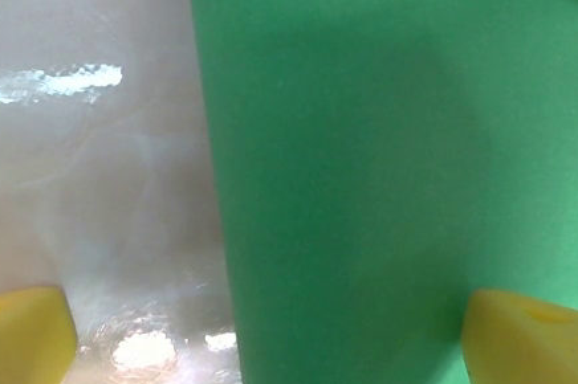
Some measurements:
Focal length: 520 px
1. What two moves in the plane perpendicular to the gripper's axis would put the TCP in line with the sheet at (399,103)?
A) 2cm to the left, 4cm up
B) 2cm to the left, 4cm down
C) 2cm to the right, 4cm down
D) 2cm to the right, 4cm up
D
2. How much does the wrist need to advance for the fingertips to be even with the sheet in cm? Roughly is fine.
1cm
